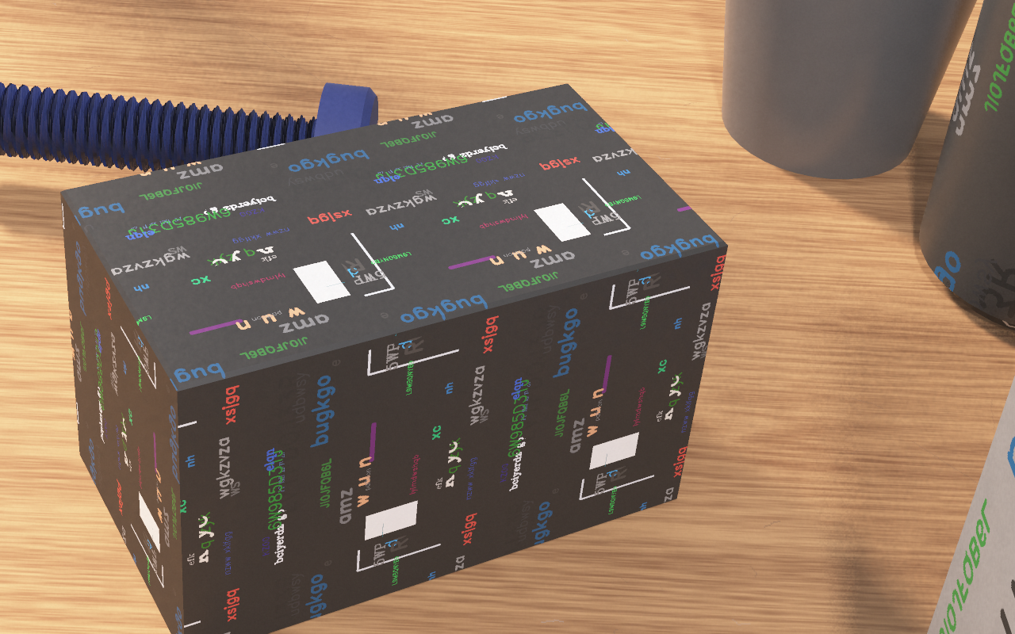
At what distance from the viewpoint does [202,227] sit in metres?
0.37

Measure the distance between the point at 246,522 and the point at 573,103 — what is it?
0.406 feet

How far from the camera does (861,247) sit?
0.52 metres

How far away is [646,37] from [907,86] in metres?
0.10

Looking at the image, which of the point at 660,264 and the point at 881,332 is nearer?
the point at 660,264

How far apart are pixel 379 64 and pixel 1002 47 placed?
196mm

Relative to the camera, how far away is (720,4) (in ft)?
2.02

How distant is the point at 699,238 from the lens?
0.38 m

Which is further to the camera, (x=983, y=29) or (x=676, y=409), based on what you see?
(x=983, y=29)

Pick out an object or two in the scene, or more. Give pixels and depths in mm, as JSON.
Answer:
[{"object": "bolt", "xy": [158, 127], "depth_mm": 485}]

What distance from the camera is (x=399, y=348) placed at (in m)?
0.35

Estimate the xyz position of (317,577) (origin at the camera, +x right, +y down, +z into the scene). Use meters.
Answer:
(-0.039, 0.054, 0.383)

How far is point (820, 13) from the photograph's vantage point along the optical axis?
1.645 feet

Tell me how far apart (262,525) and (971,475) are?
0.18 meters

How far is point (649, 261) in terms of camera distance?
1.232 ft

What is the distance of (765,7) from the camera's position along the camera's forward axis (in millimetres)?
512

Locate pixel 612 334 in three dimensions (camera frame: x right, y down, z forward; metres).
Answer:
(0.022, 0.004, 0.383)
